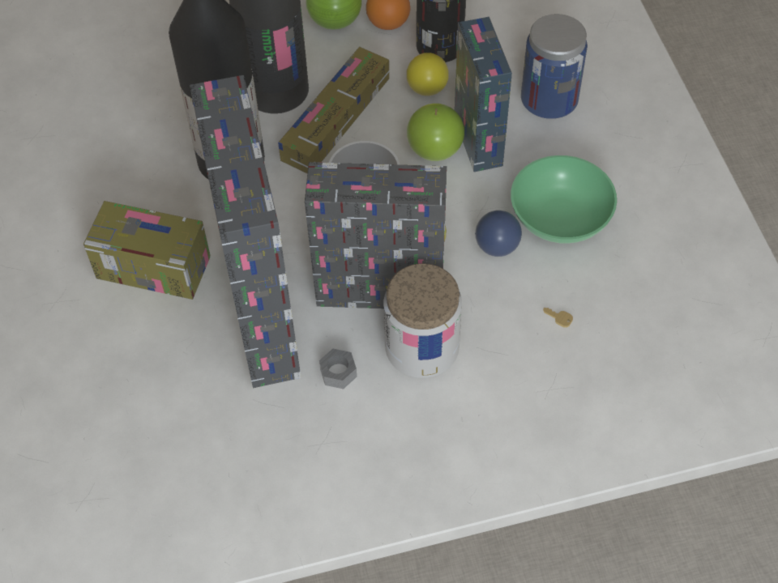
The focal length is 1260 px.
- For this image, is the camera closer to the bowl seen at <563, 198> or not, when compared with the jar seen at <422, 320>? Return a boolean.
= false
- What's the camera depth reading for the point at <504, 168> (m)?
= 1.63
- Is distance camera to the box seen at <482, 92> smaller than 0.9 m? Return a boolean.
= false
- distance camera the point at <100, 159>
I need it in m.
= 1.65
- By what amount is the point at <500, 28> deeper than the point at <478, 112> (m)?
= 0.24
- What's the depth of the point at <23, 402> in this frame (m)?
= 1.45
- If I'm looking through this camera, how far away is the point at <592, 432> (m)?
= 1.42
